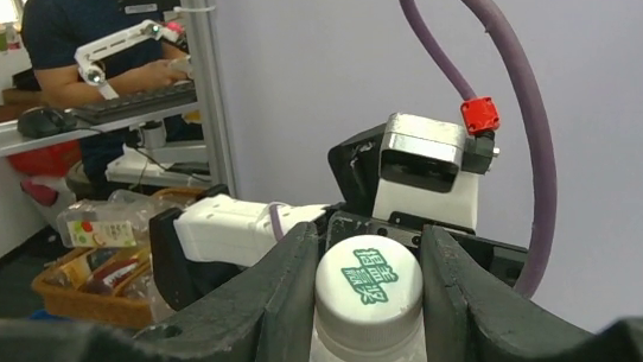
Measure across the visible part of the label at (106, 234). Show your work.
Physical size ≈ 12.5 cm
Edges: (70, 235), (134, 234)
Size in the image = √((134 - 70)² + (235 - 234)²) = 64 px
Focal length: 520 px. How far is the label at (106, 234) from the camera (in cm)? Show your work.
Distance = focal length × physical size / size in the image = 520 × 12.5 / 64 = 101.6 cm
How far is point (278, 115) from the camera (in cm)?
73.3
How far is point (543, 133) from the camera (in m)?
0.226
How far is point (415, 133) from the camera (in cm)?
26.8
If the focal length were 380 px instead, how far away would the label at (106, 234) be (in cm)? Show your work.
Distance = focal length × physical size / size in the image = 380 × 12.5 / 64 = 74.2 cm
